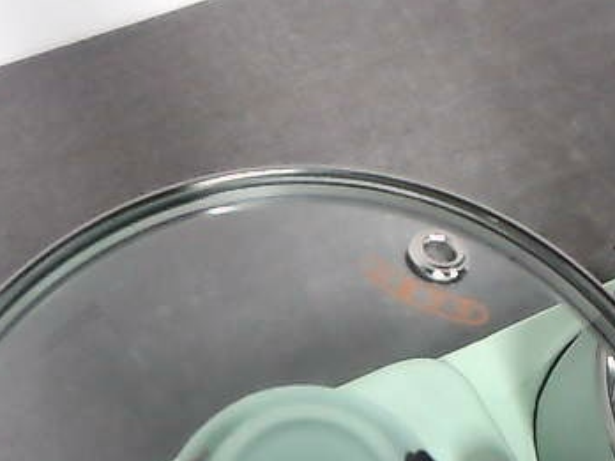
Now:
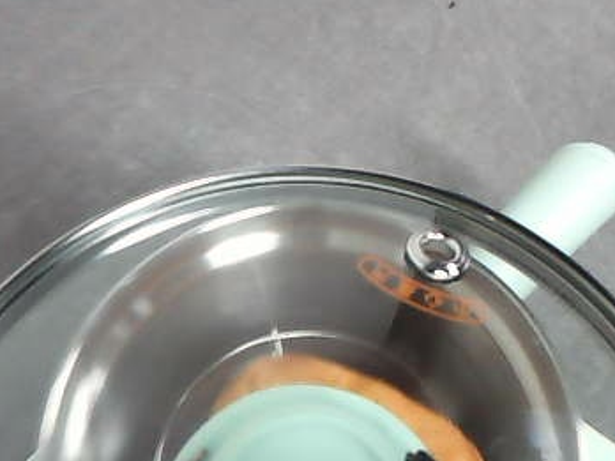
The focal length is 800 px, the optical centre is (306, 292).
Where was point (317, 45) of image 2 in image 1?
out of view
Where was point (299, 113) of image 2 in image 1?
out of view
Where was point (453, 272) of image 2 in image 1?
moved
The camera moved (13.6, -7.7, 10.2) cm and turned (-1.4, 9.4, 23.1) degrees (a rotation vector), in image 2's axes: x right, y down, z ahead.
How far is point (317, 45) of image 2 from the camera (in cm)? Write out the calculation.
Match in image 1: out of view, so can't triangulate
Depth ≈ 47.2 cm
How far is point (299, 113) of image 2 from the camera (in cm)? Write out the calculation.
Match in image 1: out of view, so can't triangulate
Depth ≈ 45.1 cm
